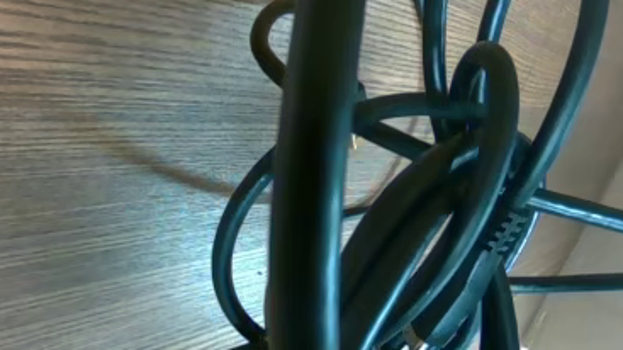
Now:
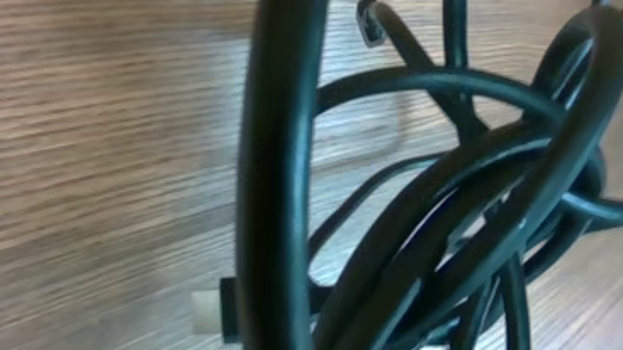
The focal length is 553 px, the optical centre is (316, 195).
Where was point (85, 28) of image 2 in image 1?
out of view
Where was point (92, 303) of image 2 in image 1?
[76, 157]
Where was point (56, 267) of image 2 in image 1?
[55, 109]
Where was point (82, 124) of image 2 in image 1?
out of view
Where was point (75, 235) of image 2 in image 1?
[83, 82]
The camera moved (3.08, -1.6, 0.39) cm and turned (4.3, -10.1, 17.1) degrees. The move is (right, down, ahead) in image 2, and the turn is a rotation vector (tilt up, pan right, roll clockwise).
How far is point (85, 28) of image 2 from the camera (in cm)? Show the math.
Match in image 1: out of view, so can't triangulate
Depth by eye ≈ 16.3 cm
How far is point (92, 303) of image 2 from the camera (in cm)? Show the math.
Match in image 1: (76, 157)
Lens distortion: small
With the camera's turn undone = (76, 157) rotated by (-4.3, 10.1, -17.1) degrees = (188, 253)
Shift in x = 188 - 92 = 96 px
Pixels from centre = 188 - 316 = -128 px
Depth = (focal length × move right - pixels from centre × move ahead) / shift = (553 × 3.08 - (-128) × 0.39) / 96 = (1703.24 - (-49.92)) / 96 = 1753.16 / 96 = 18.3 cm
